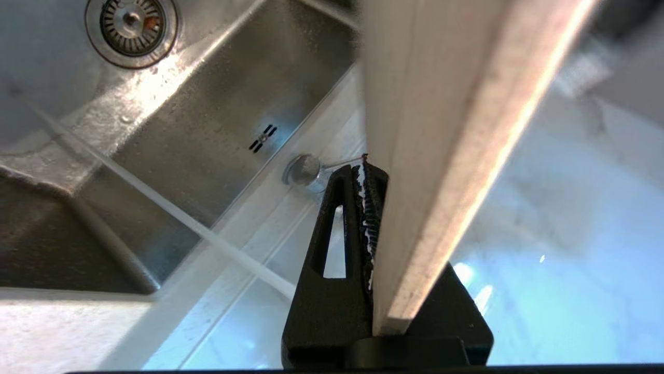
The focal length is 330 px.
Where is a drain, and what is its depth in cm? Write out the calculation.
Location: (132, 25)
Edge pixels: (88, 34), (175, 34)
Apparent size = 175 - 88 = 87 px
Physical size ≈ 11.0 cm
Distance = focal length · physical size / apparent size = 330 · 11.0 / 87 = 41.7 cm
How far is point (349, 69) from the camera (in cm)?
52.1
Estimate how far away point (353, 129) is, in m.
0.587
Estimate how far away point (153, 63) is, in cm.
47.4
